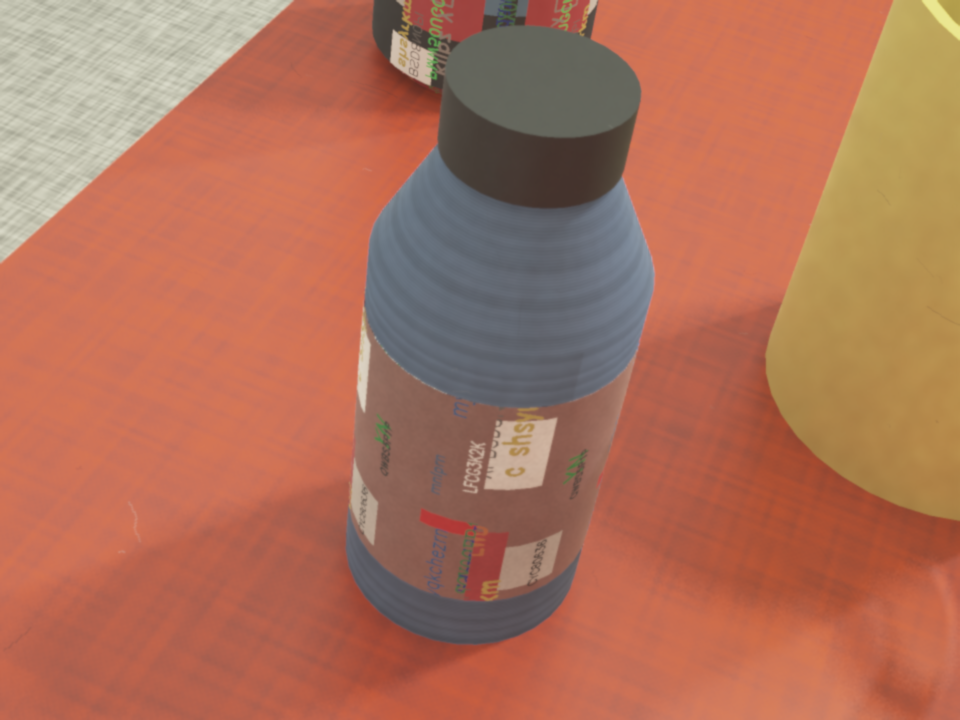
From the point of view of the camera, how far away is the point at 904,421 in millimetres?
295

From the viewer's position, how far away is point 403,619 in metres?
0.269

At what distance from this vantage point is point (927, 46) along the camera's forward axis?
0.255 meters

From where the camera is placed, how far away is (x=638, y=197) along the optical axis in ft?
1.247

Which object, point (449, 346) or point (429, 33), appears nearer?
point (449, 346)

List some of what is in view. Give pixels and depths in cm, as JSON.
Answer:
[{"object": "bottle", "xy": [498, 339], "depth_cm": 21.3}]

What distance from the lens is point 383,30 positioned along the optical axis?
1.314 ft

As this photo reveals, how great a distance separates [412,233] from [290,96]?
0.192 meters

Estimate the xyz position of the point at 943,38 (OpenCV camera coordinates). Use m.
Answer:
(0.085, -0.059, 0.251)

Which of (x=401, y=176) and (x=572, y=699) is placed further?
(x=401, y=176)

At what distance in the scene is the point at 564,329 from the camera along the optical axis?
21.4 cm

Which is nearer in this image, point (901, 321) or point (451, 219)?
point (451, 219)

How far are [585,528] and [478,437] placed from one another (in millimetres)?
48

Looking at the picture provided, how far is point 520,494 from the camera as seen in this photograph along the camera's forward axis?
23.8 centimetres

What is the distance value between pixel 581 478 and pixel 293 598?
0.068 meters

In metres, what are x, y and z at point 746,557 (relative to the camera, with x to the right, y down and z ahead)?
(0.057, 0.042, 0.294)

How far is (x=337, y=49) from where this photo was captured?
1.363 feet

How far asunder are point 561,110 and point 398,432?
6.6 cm
